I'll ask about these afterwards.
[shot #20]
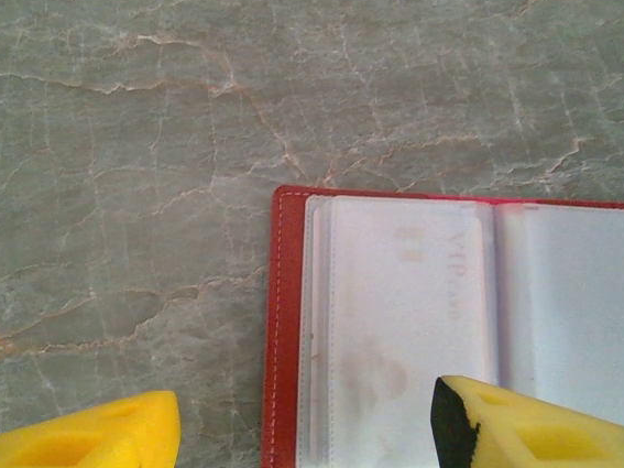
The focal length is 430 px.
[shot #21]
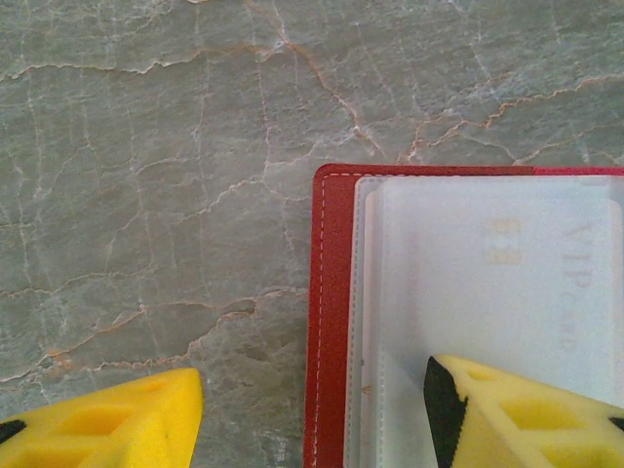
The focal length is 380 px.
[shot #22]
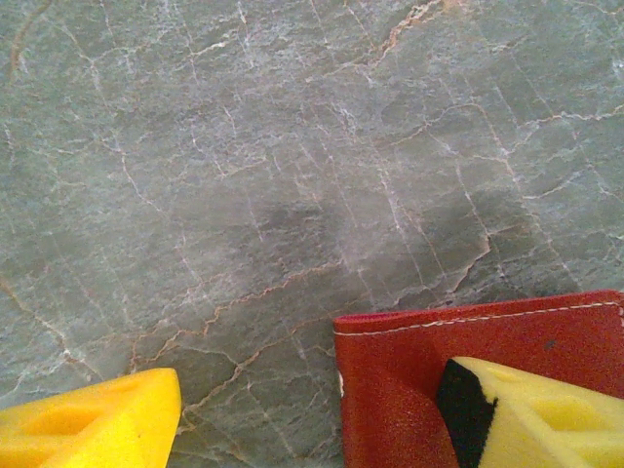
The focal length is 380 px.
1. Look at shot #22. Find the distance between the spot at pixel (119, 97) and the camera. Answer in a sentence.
The distance from the camera to the spot at pixel (119, 97) is 103 mm.
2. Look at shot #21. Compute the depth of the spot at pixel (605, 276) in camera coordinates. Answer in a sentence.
Relative to the camera, the spot at pixel (605, 276) sits at a depth of 89 mm.
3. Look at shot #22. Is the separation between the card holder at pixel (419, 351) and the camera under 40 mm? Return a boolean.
False
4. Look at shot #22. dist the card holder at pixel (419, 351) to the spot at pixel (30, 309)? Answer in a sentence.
The straight-line distance between the card holder at pixel (419, 351) and the spot at pixel (30, 309) is 100 mm.
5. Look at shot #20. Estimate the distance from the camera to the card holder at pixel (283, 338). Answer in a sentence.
In camera coordinates, the card holder at pixel (283, 338) has a depth of 150 mm.
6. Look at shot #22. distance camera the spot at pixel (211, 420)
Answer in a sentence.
In camera coordinates, the spot at pixel (211, 420) has a depth of 101 mm.
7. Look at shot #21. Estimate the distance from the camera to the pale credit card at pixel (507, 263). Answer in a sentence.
Along the camera's viewing axis, the pale credit card at pixel (507, 263) is 93 mm out.
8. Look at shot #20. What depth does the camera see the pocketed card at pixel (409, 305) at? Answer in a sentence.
The estimated depth of the pocketed card at pixel (409, 305) from the camera is 148 mm.
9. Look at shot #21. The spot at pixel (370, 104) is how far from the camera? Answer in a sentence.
The spot at pixel (370, 104) has a depth from the camera of 112 mm.
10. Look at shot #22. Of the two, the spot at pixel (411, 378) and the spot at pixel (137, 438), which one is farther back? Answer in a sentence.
Measured from the camera, the farther of the spot at pixel (411, 378) and the spot at pixel (137, 438) is the spot at pixel (411, 378).
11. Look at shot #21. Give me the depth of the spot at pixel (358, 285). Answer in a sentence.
Along the camera's viewing axis, the spot at pixel (358, 285) is 110 mm out.
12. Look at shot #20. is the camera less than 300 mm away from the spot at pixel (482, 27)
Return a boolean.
True
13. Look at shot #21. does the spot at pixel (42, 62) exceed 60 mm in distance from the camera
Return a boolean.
True
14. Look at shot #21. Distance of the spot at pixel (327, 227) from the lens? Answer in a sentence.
By my estimate, the spot at pixel (327, 227) is 112 mm from the camera.
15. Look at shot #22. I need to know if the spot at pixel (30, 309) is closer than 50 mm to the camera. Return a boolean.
False
